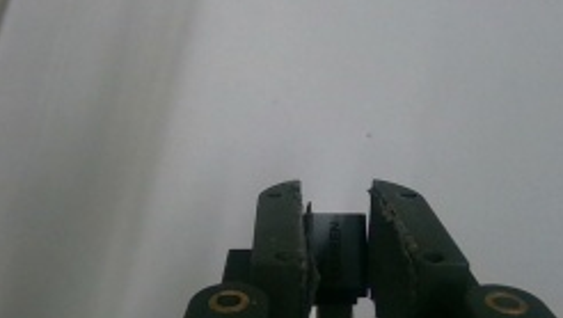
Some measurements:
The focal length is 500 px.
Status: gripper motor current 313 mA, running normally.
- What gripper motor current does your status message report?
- 313 mA
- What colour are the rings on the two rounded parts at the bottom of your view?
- The rings are a gold or brass colour.
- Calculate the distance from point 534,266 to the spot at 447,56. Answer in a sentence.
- That's roughly 0.079m.
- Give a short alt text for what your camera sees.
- Dark gripper fingers against a pale, plain background
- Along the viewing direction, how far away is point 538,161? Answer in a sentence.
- The depth is 0.169m.
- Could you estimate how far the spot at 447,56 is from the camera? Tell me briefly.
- Depth: 0.181m.
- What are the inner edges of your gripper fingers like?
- They look rough and ragged, as if worn.
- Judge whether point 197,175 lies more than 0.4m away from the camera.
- nope
